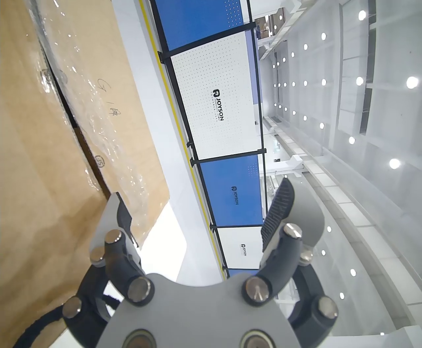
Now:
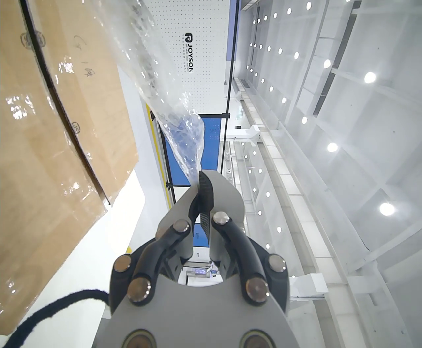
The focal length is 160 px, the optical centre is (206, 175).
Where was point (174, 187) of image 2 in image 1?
[218, 229]
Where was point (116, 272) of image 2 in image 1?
on the gripper
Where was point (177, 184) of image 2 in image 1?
[220, 225]
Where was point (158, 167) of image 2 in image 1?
[201, 211]
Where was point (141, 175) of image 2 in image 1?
[186, 220]
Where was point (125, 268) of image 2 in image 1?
on the gripper
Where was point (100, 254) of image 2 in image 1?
hidden
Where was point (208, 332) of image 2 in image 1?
on the gripper
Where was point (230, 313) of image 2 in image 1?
on the gripper
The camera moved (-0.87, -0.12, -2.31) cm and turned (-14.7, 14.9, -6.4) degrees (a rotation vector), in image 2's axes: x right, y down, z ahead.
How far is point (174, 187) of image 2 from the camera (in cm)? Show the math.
In image 1: (218, 229)
Lens distortion: small
Corrected for the turn = (218, 229) rotated by (14.7, -14.9, 6.4) degrees = (173, 185)
Disparity in y = 185 - 187 = -2 px, too small to triangulate
Estimated depth ≈ 349.3 cm
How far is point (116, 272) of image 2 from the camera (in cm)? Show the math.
In image 1: it moves with the camera, so can't triangulate
Estimated depth ≈ 6.6 cm
